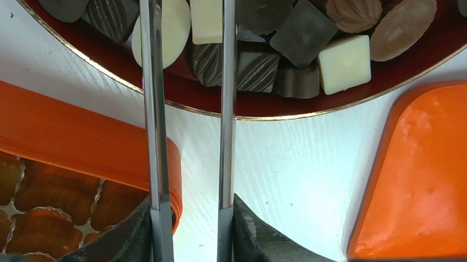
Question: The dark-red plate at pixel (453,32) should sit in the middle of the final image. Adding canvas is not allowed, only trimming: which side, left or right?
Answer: left

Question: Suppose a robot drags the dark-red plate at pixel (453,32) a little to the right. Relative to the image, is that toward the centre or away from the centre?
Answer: away from the centre

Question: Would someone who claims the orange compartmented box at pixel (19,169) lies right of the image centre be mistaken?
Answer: yes

